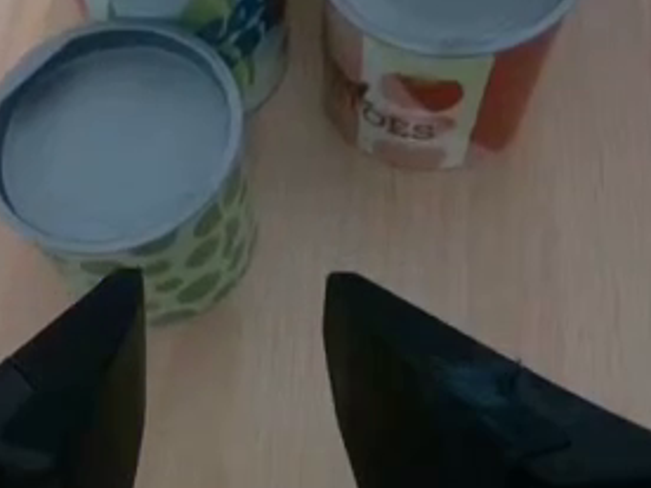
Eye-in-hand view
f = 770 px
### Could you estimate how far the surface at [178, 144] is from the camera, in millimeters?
177

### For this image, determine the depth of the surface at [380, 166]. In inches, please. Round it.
9

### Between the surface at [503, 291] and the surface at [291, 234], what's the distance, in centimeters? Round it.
6

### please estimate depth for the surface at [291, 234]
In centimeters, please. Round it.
22

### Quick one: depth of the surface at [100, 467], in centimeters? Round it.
7

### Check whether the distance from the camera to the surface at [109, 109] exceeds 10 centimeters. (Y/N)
Y

